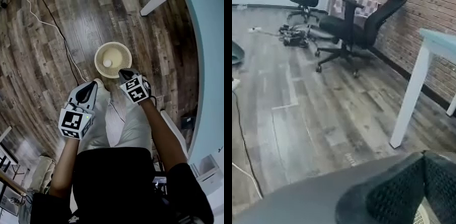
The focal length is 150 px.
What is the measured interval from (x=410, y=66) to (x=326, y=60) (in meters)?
0.94

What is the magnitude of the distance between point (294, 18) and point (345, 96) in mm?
2771

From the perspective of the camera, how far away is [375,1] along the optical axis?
1.82m

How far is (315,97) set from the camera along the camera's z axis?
1341 millimetres

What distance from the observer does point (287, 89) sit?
54.57 inches

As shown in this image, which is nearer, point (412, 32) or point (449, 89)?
point (449, 89)

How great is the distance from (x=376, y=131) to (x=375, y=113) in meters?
0.19

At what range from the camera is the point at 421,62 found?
60.1cm

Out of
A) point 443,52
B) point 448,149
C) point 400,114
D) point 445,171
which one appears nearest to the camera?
point 445,171

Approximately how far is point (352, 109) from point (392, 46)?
1130 mm

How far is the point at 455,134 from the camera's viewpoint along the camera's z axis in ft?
3.48

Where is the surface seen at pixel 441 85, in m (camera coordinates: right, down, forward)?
(0.940, -0.240, 1.301)

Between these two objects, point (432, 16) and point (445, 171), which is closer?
point (445, 171)

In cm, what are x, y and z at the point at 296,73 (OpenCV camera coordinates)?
(-47.5, -35.3, 158.8)

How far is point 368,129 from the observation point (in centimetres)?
112.5

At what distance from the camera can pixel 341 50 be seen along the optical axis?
5.712 ft

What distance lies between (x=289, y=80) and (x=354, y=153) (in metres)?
0.91

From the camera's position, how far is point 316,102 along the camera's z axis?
1.30m

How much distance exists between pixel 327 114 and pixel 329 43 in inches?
60.18

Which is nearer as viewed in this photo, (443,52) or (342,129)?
(443,52)

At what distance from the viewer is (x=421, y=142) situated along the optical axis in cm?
102.6

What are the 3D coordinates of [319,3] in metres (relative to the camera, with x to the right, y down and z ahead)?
(-0.941, -2.935, 3.994)

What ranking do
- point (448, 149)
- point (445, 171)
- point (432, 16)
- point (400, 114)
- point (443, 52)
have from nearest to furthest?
1. point (445, 171)
2. point (443, 52)
3. point (400, 114)
4. point (448, 149)
5. point (432, 16)
